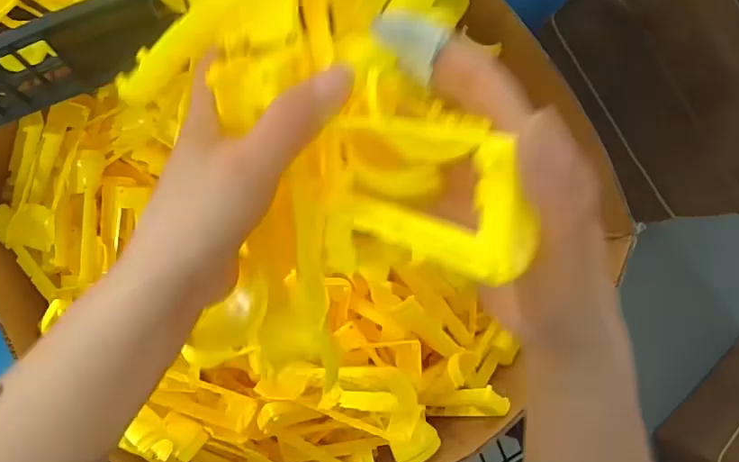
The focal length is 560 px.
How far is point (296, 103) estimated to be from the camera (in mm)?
209

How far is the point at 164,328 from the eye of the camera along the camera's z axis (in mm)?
212

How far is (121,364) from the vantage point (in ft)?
0.667

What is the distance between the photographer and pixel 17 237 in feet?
1.600

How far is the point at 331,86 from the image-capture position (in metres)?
0.211

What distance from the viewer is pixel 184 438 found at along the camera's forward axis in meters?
0.488
